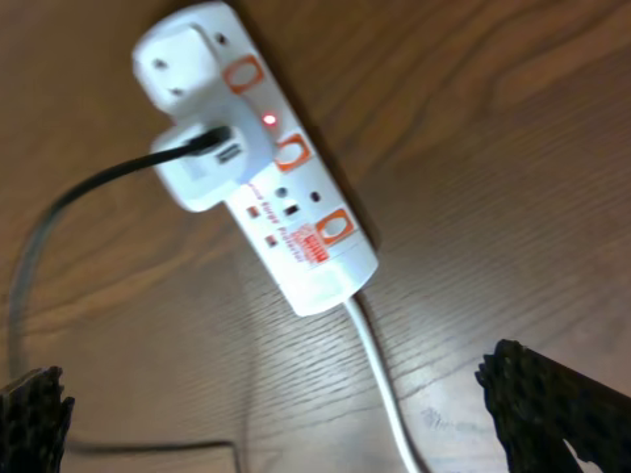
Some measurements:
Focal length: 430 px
> Determine the left-right offset of the white adapter near (x=199, y=63) from the fingertips.
Left by 0.036 m.
> I'd like the distance from the camera to the white adapter near (x=199, y=63).
Approximately 0.249 m.
> In its own camera frame, must the tool tip rise or drop to point straight at the white adapter near (x=199, y=63)?
Up.
